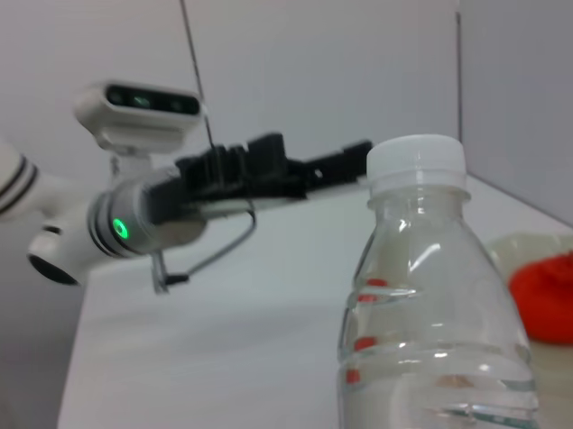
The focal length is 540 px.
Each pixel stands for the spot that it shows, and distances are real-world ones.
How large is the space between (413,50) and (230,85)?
0.927 feet

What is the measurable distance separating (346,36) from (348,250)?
12.70 inches

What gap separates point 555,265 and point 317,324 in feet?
0.75

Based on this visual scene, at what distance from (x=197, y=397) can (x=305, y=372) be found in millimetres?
96

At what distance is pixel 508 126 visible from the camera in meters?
0.77

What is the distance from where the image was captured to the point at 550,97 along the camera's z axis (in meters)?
0.67

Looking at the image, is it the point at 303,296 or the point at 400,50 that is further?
the point at 400,50

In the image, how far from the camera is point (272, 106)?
82.1cm

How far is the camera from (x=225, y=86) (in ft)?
2.61

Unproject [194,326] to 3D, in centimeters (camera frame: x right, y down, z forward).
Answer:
(-9.8, 12.0, 58.3)

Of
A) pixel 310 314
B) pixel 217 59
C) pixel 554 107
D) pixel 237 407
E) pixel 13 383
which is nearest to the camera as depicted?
pixel 237 407

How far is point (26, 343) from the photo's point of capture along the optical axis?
863 millimetres

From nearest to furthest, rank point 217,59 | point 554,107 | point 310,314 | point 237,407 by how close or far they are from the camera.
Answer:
point 237,407 → point 310,314 → point 554,107 → point 217,59

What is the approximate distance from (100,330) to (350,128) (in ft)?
1.56

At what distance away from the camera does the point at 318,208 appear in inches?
33.66

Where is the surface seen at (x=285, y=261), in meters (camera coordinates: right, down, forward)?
(-0.001, 0.061, 0.698)

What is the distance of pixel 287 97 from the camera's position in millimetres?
820

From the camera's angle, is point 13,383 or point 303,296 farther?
point 13,383

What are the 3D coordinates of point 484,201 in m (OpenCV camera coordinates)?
(0.289, -0.019, 0.801)

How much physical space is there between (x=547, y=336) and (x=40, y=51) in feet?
2.24

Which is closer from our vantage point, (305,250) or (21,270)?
(305,250)

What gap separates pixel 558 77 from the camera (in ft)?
2.12

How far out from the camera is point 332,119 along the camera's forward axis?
84.6 cm
